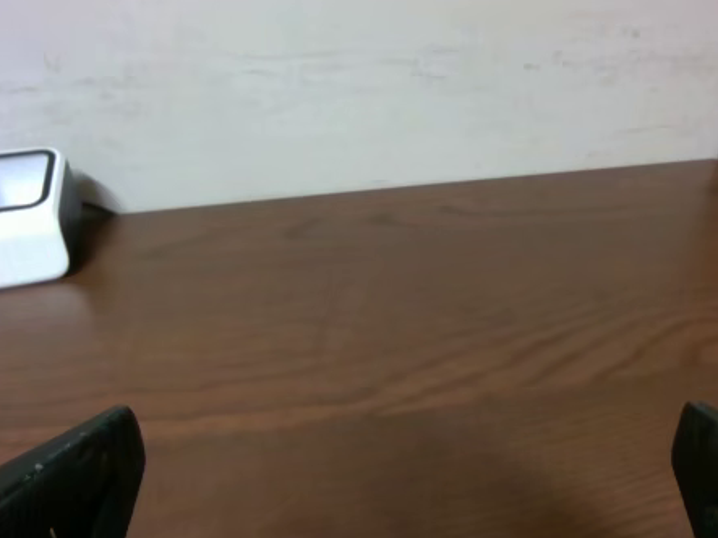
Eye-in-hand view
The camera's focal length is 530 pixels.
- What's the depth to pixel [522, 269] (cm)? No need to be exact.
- 44cm.
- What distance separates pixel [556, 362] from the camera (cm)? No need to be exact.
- 34cm.
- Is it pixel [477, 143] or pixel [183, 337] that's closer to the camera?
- Pixel [183, 337].
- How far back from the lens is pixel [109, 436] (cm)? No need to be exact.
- 9cm.
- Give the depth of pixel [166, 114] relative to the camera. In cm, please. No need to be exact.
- 54cm.
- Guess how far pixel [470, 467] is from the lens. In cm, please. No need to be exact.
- 28cm.
